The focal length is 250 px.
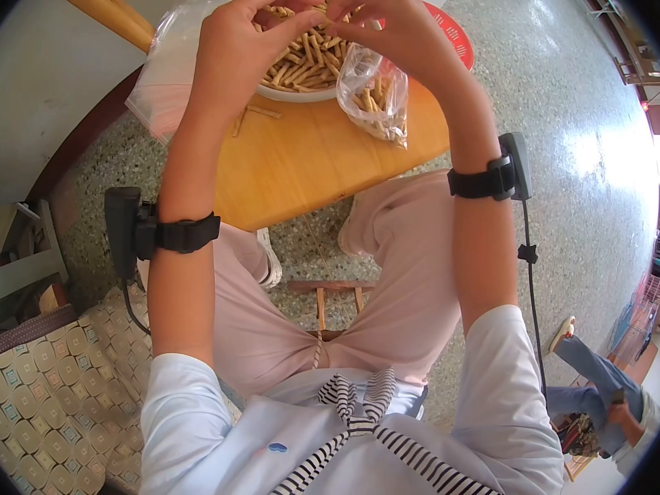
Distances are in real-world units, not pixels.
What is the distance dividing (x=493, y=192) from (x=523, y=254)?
0.10 metres

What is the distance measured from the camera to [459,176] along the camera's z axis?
202mm

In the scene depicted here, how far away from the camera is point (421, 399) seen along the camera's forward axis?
0.39 meters

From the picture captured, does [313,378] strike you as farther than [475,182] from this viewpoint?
Yes

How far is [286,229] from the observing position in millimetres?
756

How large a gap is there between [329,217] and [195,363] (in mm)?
610

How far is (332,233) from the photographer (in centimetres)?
77.2

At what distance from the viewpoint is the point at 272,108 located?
29.6 cm

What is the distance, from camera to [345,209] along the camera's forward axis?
29.79 inches

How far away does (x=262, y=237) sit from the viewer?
0.69 meters

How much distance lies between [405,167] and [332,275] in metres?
0.52

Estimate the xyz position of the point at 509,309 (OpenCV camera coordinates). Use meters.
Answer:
(0.179, 0.062, 0.201)

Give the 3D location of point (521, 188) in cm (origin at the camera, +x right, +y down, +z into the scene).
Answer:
(19.3, -5.8, 19.5)

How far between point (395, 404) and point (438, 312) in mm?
176

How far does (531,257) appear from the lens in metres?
0.22

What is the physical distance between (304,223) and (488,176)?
0.62 meters

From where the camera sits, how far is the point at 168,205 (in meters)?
0.16

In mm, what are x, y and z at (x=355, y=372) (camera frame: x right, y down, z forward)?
(41, 194, 360)

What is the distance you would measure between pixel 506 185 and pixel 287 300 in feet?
2.40
